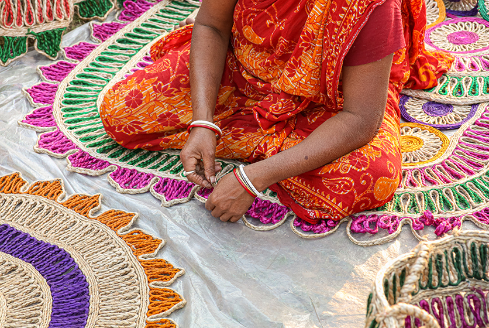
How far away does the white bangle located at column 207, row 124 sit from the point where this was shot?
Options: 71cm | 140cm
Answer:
140cm
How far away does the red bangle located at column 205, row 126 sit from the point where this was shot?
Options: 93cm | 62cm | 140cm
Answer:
140cm
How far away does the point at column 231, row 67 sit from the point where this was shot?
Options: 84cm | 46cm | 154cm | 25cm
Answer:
154cm
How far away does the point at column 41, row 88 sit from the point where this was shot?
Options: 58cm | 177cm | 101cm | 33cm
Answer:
177cm
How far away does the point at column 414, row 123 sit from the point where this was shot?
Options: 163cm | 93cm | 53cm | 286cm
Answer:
163cm
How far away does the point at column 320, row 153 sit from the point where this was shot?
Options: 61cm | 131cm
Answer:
131cm
